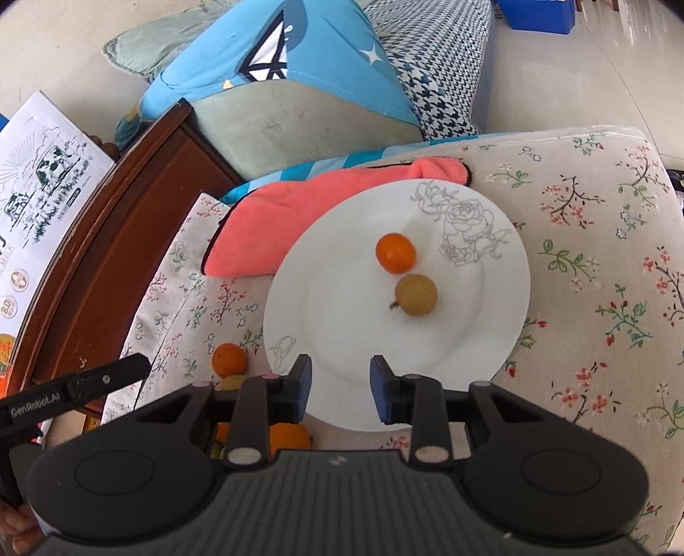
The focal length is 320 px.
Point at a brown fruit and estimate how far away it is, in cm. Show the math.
Pixel: (417, 292)
Edge pixels: (395, 294), (437, 294)
Size in the image = 437 - 395 = 42 px
Physical size ~ 2.8 cm
Distance = focal length * physical size / size in the image = 320 * 2.8 / 42 = 21.3 cm
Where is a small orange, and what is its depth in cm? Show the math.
Pixel: (395, 252)
Edge pixels: (380, 264), (411, 242)
Size in the image = sqrt((411 - 380)**2 + (264 - 242)**2) = 38 px
Physical size ~ 2.8 cm
Distance = focal length * physical size / size in the image = 320 * 2.8 / 38 = 23.6 cm
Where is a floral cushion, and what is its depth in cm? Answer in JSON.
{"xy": [590, 199], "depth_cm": 18.3}
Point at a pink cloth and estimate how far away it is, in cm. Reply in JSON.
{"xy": [264, 224], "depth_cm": 32.6}
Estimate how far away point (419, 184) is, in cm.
25.7
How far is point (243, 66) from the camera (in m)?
0.30
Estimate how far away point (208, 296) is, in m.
0.36
